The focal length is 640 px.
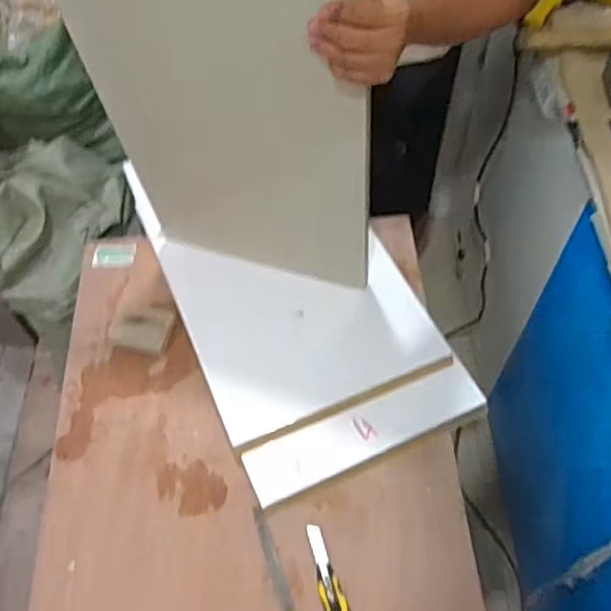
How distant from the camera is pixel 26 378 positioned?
1575 millimetres

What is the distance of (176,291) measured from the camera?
106.3 centimetres

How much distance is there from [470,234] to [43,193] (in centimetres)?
90.9

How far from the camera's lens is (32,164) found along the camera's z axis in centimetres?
131.3

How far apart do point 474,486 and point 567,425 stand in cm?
44.3

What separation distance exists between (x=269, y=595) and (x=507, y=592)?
0.676m

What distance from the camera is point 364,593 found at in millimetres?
865

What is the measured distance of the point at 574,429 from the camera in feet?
3.372

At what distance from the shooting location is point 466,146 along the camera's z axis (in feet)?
5.085

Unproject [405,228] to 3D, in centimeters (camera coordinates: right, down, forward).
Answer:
(17.9, -13.9, 116.3)

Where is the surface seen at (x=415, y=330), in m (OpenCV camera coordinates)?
(0.173, 0.040, 1.024)

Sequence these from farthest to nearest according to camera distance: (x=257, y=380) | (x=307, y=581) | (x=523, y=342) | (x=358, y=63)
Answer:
(x=523, y=342), (x=257, y=380), (x=307, y=581), (x=358, y=63)

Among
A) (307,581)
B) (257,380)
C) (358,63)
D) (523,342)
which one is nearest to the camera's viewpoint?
(358,63)

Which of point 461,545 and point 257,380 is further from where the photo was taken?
point 257,380

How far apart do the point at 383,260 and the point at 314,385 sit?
247 millimetres

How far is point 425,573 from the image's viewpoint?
2.879 ft

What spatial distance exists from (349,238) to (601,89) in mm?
398

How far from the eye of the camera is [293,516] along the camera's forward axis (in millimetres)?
909

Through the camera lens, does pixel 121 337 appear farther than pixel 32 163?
No

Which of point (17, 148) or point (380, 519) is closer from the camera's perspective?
point (380, 519)

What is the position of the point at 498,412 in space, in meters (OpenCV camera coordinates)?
(0.398, 0.221, 1.355)

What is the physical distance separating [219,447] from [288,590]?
0.227m

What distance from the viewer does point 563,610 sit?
3.584 feet
